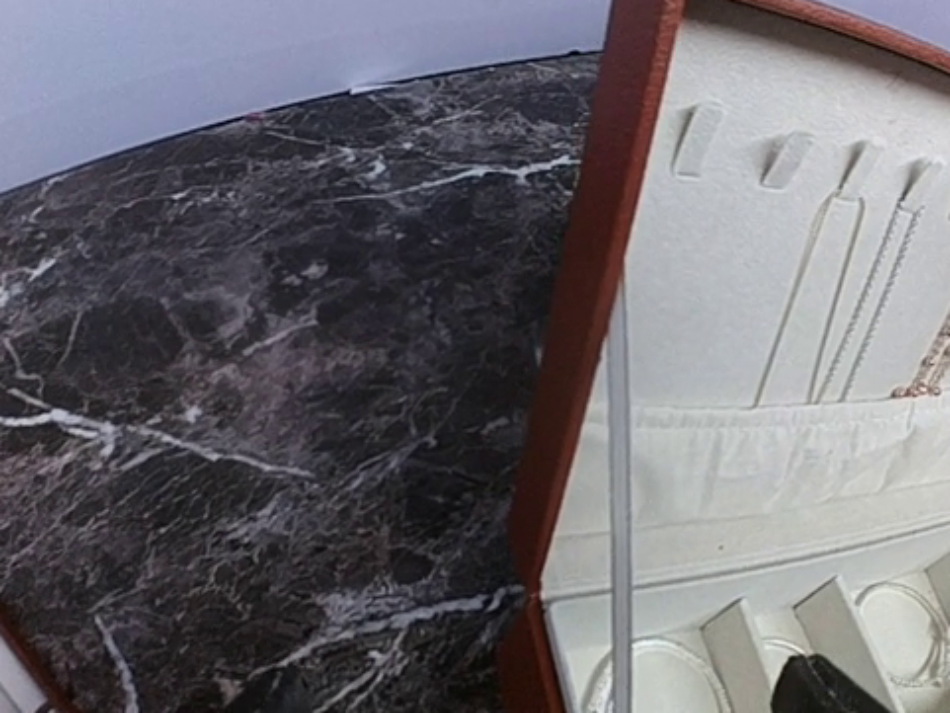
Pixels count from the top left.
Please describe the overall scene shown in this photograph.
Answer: A reddish-brown case with a pale fabric lining stands on a dark, marble-patterned surface with white veins. Chains hang inside its lid, and ring-shaped pieces of jewelry rest in the compartments below. A plain, pale lavender-grey background is visible behind the surface.
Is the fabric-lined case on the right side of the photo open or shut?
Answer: It is open.
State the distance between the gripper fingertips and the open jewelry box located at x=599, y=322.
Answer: 8 centimetres
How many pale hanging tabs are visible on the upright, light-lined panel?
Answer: Four tabs.
